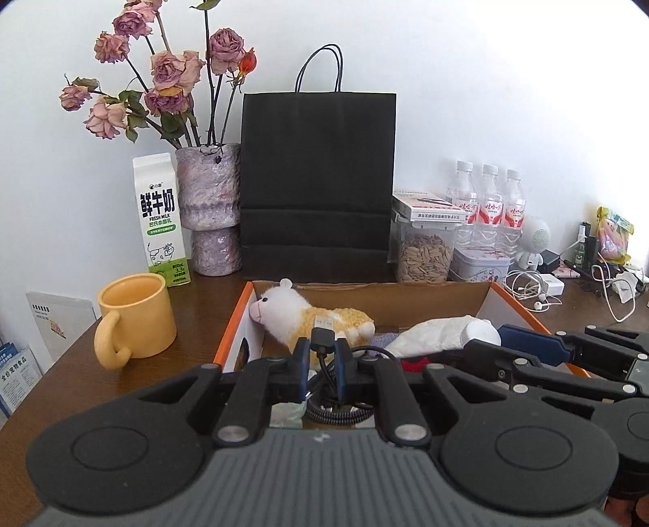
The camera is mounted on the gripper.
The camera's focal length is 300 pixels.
Input: distance camera the spot at 184,210
Answer in cm.
Output: 48.6 centimetres
Input: Compare the depth of the spot at 576,318 and the yellow ceramic mug at 136,318. Which is farther?
Output: The spot at 576,318
Input: Give me the depth of the white-and-yellow plush sheep at 308,318. Answer in cm.
Output: 29.3 centimetres
Input: need distance the yellow ceramic mug at 136,318 to the white-and-yellow plush sheep at 308,318
Answer in cm.
Output: 19.8 centimetres
Input: How far from the camera would you say the red-and-orange cardboard box at 235,324 is, in cm?
Output: 27.7 centimetres
Input: Tell me the distance from the camera to the spot at 544,301. Answer in cm.
Output: 45.8 centimetres
Input: Could you tell me how far apart the spot at 332,285 and the red-and-orange cardboard box at 235,324 really are, in cm?
Output: 13.4 centimetres
